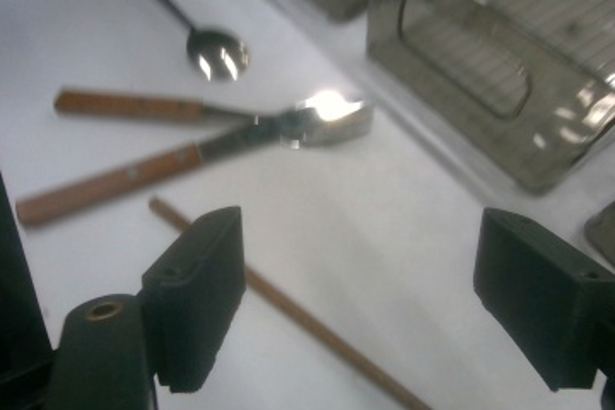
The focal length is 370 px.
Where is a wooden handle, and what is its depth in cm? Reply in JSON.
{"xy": [50, 205], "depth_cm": 19.5}
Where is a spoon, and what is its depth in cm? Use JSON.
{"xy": [216, 50], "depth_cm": 26.0}
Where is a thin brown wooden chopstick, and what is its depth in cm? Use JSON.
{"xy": [161, 207], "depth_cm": 20.2}
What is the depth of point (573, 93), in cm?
14.6
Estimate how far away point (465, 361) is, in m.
0.162
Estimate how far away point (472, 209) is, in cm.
19.7
